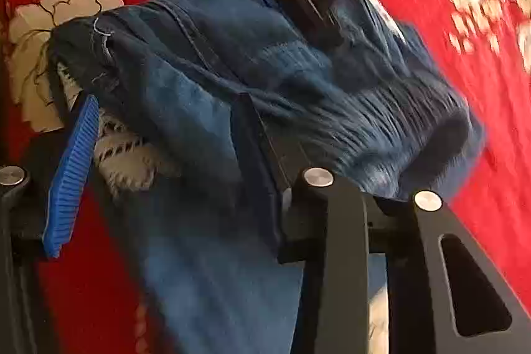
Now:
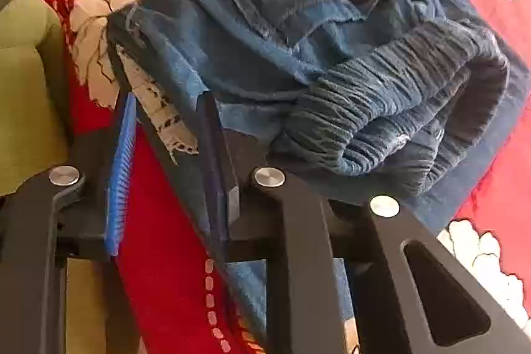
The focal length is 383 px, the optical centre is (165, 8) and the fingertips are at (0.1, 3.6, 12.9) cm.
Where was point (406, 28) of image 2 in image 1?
[380, 78]
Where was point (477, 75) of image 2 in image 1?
[446, 131]
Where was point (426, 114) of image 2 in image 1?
[401, 159]
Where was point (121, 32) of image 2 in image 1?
[70, 48]
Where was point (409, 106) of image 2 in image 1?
[390, 149]
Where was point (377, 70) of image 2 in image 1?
[364, 110]
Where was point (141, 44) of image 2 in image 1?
[105, 59]
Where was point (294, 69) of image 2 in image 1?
[270, 103]
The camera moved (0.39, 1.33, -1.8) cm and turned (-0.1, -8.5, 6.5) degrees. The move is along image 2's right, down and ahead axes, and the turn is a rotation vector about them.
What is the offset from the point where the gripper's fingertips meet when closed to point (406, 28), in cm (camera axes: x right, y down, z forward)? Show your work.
Same point in image 1: (380, 78)
Lens distortion: too large to triangulate
Estimated depth ≈ 15.7 cm
Right of the camera ≈ 11.6 cm
Down from the camera ≈ 1.0 cm
From the fingertips = (right, down, depth) − fingertips = (11.6, 1.0, 15.7) − (0.1, 3.6, 12.9) = (11.5, -2.6, 2.8) cm
Between the fingers? no
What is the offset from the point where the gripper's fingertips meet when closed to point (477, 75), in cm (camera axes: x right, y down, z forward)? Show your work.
Same point in image 1: (446, 131)
Lens distortion: too large to triangulate
Estimated depth ≈ 14.2 cm
Right of the camera ≈ 15.7 cm
Down from the camera ≈ 3.3 cm
From the fingertips = (right, down, depth) − fingertips = (15.7, 3.3, 14.2) − (0.1, 3.6, 12.9) = (15.6, -0.3, 1.3) cm
Between the fingers? no
